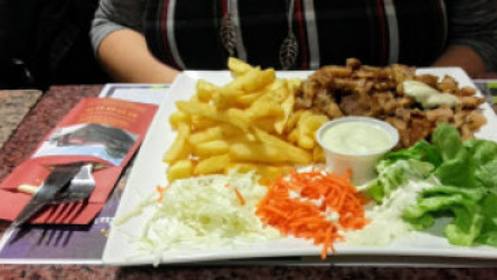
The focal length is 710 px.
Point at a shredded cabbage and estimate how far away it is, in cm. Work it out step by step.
Position in the image: (207, 215)
Opposite edges: (137, 241), (264, 195)
Apparent size = sqrt((264 - 137)^2 + (241 - 195)^2) = 135 px
Real size: about 9.4 cm
Depth = focal length * real size / apparent size = 710 * 9.4 / 135 = 49.4 cm
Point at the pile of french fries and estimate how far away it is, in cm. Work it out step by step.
Position in the image: (243, 128)
Opposite edges: (174, 140), (326, 117)
Apparent size = sqrt((326 - 174)^2 + (140 - 117)^2) = 154 px
Real size: about 11.7 cm
Depth = focal length * real size / apparent size = 710 * 11.7 / 154 = 53.9 cm
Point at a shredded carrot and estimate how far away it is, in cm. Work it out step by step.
Position in the image: (314, 207)
Opposite edges: (260, 201), (364, 212)
Apparent size = sqrt((364 - 260)^2 + (212 - 201)^2) = 105 px
Real size: about 7.3 cm
Depth = focal length * real size / apparent size = 710 * 7.3 / 105 = 49.4 cm
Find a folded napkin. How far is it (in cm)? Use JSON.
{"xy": [78, 144], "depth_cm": 58.5}
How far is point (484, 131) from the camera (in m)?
0.58
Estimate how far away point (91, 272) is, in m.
0.48
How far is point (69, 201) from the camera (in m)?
0.53
